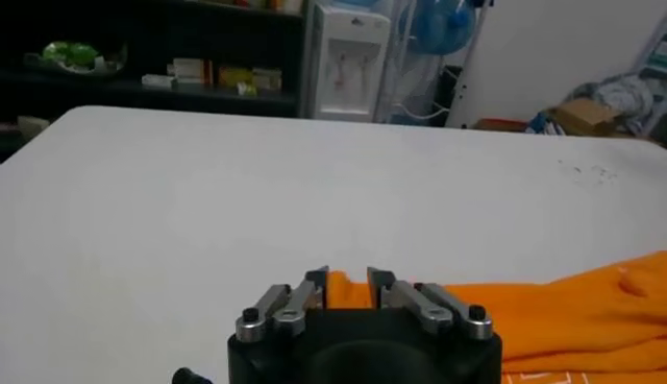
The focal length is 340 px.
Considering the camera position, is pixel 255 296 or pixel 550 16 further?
pixel 550 16

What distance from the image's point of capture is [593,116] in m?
1.944

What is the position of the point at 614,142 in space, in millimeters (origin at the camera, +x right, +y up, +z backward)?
(626, 123, -760)

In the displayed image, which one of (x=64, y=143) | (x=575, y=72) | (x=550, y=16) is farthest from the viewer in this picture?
(x=575, y=72)

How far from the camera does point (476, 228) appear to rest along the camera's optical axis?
421mm

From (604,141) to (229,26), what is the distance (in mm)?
1596

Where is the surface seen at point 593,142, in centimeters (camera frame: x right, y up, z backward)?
(56.6, 12.0, -74.2)

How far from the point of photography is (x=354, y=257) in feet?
1.152

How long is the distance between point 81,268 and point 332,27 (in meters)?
1.365

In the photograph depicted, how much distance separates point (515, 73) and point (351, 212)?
207.7cm

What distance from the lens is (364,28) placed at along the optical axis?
1427 millimetres

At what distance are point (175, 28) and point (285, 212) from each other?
164.3cm

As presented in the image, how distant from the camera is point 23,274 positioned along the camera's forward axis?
28.2 centimetres

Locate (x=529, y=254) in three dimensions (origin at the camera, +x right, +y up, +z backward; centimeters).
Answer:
(22.5, -6.5, -39.2)

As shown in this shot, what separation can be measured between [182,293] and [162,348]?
0.162ft

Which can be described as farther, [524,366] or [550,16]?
[550,16]

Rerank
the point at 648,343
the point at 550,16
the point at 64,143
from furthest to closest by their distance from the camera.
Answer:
the point at 550,16 → the point at 64,143 → the point at 648,343

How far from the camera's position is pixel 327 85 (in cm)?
155.9

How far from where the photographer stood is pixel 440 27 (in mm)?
1438

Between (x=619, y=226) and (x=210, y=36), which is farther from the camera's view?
(x=210, y=36)

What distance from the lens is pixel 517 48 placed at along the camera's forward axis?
194.7 centimetres

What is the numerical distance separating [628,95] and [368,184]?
2.288 meters

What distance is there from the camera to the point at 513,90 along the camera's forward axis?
2.090 metres
